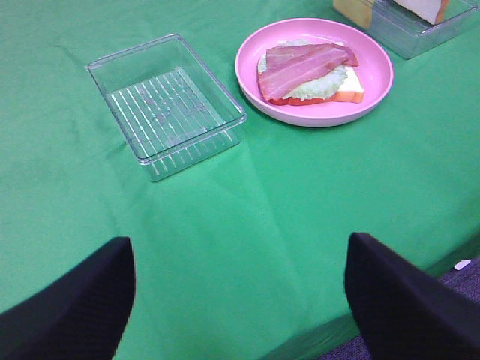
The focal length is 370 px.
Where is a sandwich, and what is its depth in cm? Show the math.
Position in the image: (301, 73)
Edges: (258, 74), (354, 70)
Apparent size = sqrt((354 - 258)^2 + (74 - 70)^2) = 96 px
Physical size ≈ 13.1 cm
Distance = focal length * physical size / apparent size = 370 * 13.1 / 96 = 50.5 cm
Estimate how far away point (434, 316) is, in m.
0.073
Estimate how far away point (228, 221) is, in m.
0.395
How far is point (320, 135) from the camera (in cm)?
46.6
